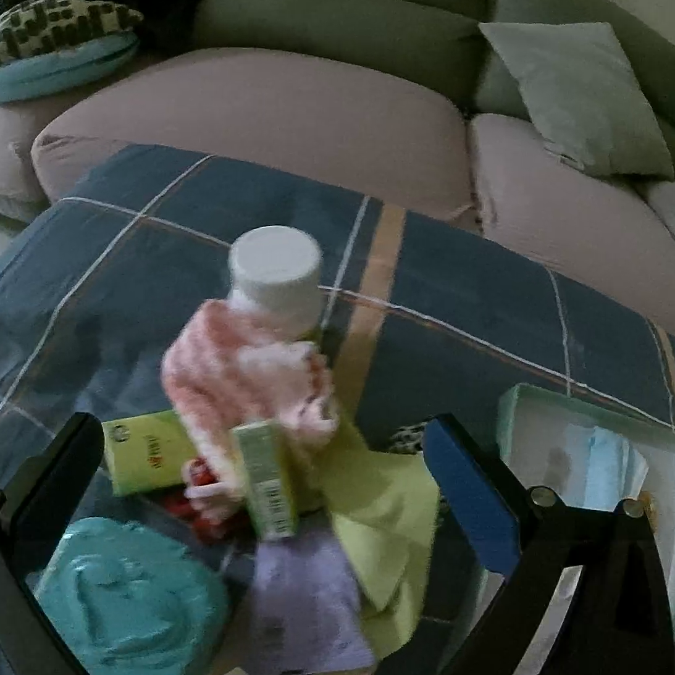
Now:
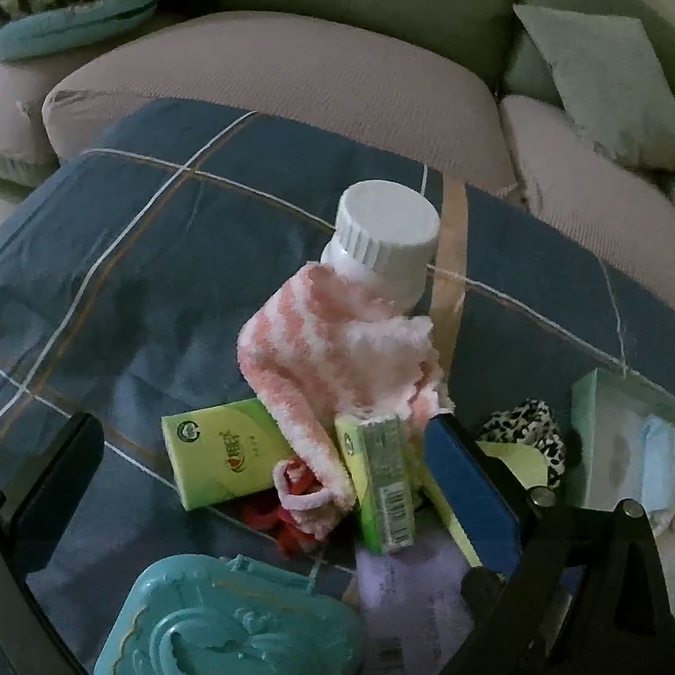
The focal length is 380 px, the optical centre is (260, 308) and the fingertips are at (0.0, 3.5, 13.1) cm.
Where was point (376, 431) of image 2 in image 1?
[250, 436]
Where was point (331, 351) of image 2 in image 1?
[227, 371]
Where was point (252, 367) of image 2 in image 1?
[172, 385]
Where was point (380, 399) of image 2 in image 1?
[279, 412]
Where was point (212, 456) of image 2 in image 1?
[139, 454]
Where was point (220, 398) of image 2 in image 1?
[152, 409]
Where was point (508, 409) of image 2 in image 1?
[414, 423]
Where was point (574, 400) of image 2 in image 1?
[499, 414]
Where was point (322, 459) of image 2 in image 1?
[217, 458]
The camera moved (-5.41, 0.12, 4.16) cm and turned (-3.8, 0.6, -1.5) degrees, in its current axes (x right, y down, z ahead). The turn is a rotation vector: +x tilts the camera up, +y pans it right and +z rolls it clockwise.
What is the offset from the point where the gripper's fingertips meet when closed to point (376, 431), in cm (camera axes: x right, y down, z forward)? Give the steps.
Match in image 1: (250, 436)
Lens distortion: small
Without the rotation = (250, 436) rotated by (3.8, -0.6, 1.5) degrees = (243, 408)
Disparity in x = 243 − 376 = -133 px
Pixels from centre = 243 − 260 = -17 px
Depth = (focal length × move right − pixels from centre × move ahead) / disparity = (380 × (-5.41) − (-17) × 4.16) / (-133) = (-2055.8 − (-70.72)) / (-133) = -1985.08 / (-133) = 14.9 cm
Right of the camera ≈ 4.9 cm
Down from the camera ≈ 5.2 cm
Offset = (right, down, depth) − fingertips = (4.9, 5.2, 14.9) − (0.0, 3.5, 13.1) = (4.9, 1.7, 1.8) cm
Between the fingers? no
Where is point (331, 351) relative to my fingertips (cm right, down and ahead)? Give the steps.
Match in image 1: (227, 371)
Lens distortion: small
Without the rotation = (227, 371) rotated by (3.8, -0.6, 1.5) degrees = (222, 344)
Disparity in x = 222 − 331 = -109 px
Pixels from centre = 222 − 260 = -38 px
Depth = (focal length × move right − pixels from centre × move ahead) / disparity = (380 × (-5.41) − (-38) × 4.16) / (-109) = (-2055.8 − (-158.08)) / (-109) = -1897.72 / (-109) = 17.4 cm
Right of the camera = (x − centre x) × depth / focal length = (331 − 260) × 17.4 / 380 = 3.3 cm
Down from the camera = (y − centre y) × depth / focal length = (351 − 308) × 17.4 / 380 = 2.0 cm
Offset = (right, down, depth) − fingertips = (3.3, 2.0, 17.4) − (0.0, 3.5, 13.1) = (3.3, -1.5, 4.3) cm
Between the fingers? no
